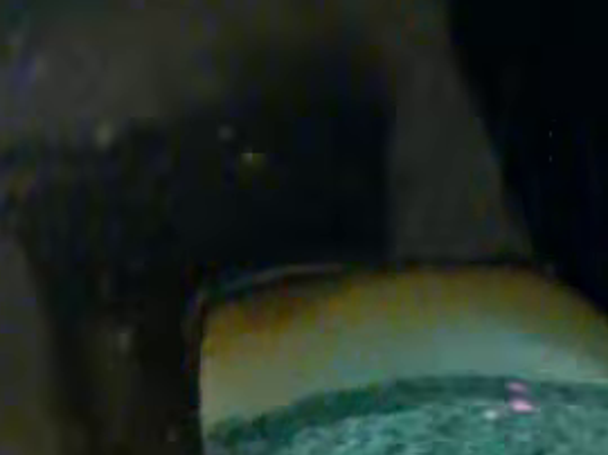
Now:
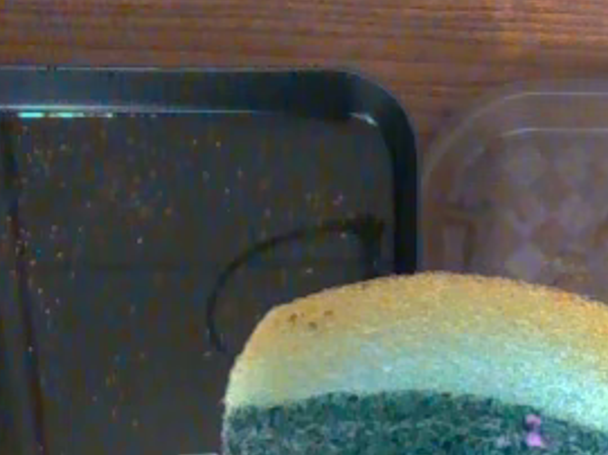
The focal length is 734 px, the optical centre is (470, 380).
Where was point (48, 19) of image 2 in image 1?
out of view
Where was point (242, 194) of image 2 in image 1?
out of view
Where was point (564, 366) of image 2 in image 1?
moved
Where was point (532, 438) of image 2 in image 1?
moved
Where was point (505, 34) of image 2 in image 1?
out of view
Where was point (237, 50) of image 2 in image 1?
out of view
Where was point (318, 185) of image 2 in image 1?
out of view
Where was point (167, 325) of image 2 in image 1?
out of view
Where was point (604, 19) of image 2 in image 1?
out of view
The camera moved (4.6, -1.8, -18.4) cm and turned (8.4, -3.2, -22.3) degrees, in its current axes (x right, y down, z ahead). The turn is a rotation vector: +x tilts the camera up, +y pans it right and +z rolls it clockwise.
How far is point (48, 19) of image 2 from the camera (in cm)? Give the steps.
Same point in image 1: out of view, so can't triangulate
Depth ≈ 24.5 cm
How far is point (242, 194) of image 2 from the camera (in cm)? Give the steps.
Same point in image 1: out of view, so can't triangulate
Depth ≈ 26.0 cm
